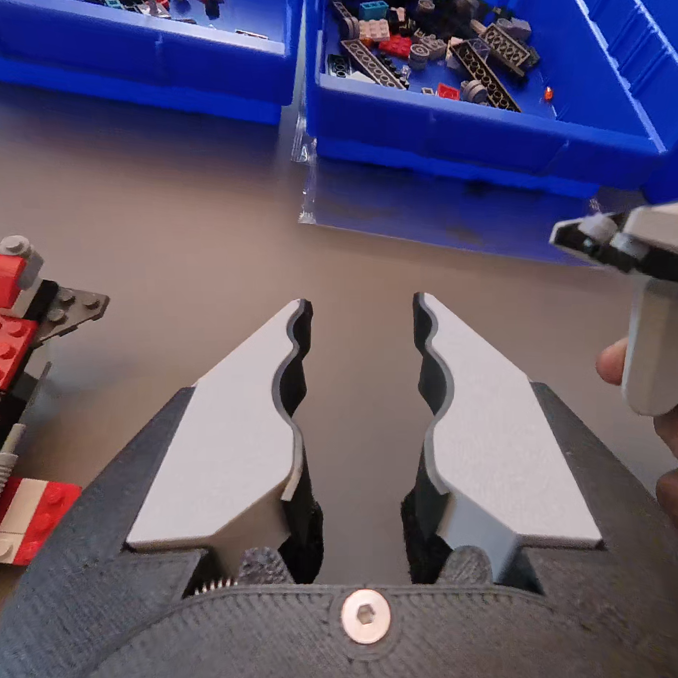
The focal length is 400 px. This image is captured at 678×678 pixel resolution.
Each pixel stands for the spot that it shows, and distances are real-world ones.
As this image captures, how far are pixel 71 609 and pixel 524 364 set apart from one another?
195 mm

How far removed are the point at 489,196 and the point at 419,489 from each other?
0.231 m

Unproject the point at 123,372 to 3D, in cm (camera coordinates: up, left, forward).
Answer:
(-1.4, 8.5, 16.9)

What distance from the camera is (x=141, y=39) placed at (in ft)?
0.658

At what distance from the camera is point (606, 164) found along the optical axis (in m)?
0.222

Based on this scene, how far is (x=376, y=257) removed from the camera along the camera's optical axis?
219 millimetres

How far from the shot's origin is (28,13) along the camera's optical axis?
0.193 meters

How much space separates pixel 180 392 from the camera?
0.309 ft

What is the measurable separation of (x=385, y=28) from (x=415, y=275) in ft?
0.739

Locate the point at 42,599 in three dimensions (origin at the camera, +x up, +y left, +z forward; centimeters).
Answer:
(-3.6, 4.0, 5.8)

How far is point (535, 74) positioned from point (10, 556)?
447 mm

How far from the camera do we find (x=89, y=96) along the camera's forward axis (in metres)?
0.244

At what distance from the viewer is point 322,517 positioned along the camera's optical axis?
15.1cm

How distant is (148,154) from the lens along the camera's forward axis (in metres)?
0.230

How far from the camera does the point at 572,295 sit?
0.227 m

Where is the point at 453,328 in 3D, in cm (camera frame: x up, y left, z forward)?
(0.3, -3.3, 11.2)

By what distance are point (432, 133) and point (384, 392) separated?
138 mm
